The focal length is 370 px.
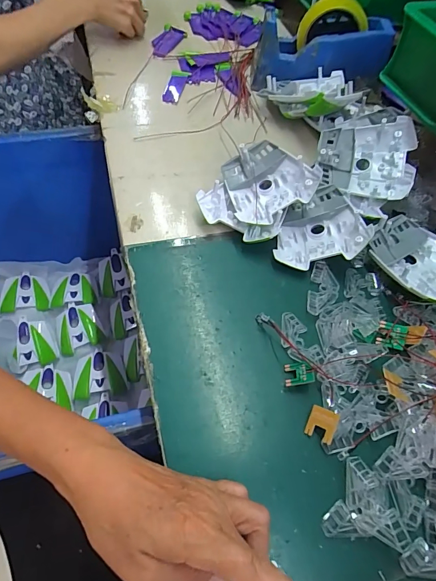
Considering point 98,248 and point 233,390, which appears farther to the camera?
point 98,248

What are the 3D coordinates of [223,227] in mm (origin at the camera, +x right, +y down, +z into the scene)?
(6, -73, 431)

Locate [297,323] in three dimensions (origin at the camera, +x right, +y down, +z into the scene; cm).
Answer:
(8.0, 3.4, 37.1)

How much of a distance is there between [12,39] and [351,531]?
2.162ft

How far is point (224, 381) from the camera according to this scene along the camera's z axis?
338mm

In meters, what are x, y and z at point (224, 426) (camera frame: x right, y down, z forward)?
(0.006, 0.116, 0.317)

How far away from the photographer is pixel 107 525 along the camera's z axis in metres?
0.22

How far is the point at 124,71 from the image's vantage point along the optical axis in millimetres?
590

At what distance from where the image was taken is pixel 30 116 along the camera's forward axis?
65.6 centimetres

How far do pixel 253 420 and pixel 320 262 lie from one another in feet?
0.62

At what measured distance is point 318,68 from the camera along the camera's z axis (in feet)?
1.81

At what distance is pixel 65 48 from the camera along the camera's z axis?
86.9 centimetres

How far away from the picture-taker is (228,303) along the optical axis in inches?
15.12

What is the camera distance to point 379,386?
1.085ft

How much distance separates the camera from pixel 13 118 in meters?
0.64

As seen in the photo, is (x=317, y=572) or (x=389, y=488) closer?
(x=317, y=572)

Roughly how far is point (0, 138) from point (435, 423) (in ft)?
2.19

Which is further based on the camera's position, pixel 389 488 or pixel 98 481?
pixel 389 488

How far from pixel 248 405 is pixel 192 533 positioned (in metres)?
0.12

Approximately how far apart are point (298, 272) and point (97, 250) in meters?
0.53

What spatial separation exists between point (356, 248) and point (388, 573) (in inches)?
11.07

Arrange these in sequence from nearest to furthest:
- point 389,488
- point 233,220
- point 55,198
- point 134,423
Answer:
point 389,488
point 134,423
point 233,220
point 55,198

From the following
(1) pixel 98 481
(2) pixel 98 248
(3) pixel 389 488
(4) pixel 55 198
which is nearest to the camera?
(1) pixel 98 481
